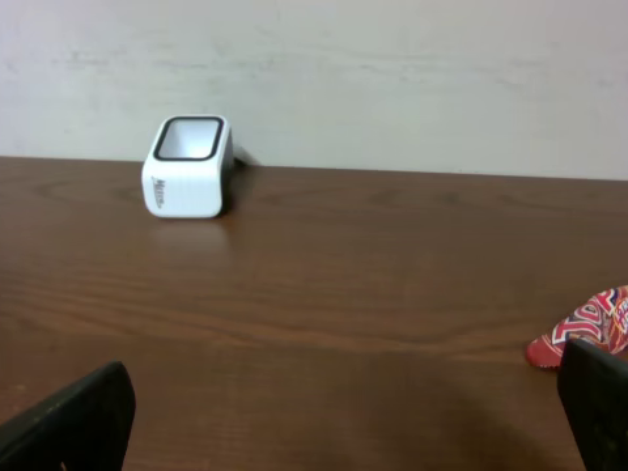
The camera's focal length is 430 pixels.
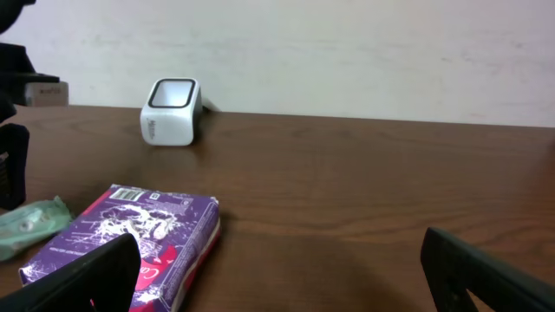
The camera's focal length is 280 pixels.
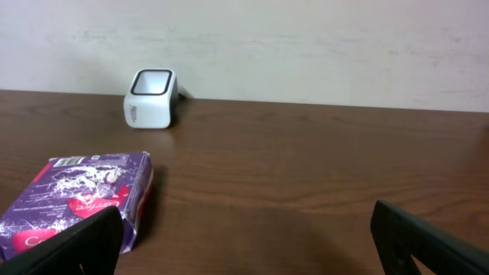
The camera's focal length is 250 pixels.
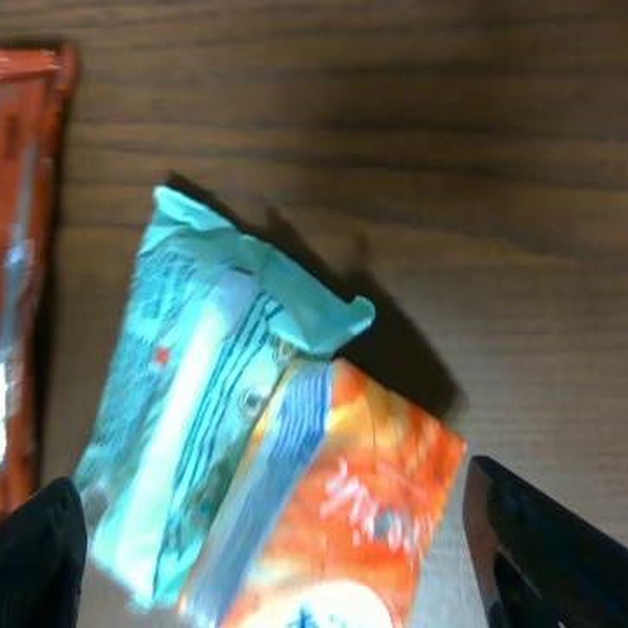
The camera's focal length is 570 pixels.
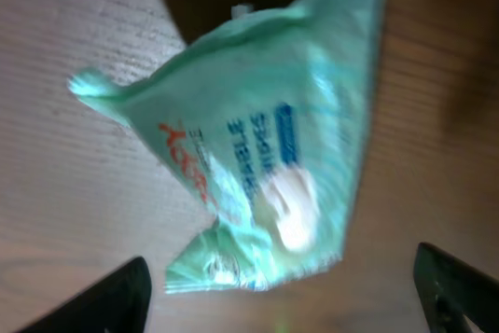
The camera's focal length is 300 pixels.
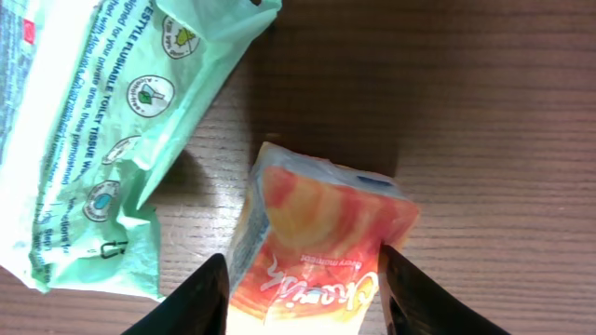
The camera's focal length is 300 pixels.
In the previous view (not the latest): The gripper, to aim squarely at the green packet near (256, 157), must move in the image up.
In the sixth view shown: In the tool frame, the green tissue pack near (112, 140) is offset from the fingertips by 5 centimeters to the left, 4 centimeters up and 0 centimeters forward.
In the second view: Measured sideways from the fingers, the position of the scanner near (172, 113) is 17 centimeters to the left.
